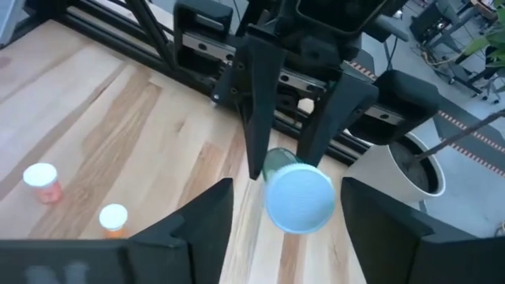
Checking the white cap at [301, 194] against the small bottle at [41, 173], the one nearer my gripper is the white cap.
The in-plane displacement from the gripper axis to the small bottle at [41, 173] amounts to 8.9 inches to the left and 2.5 inches down.
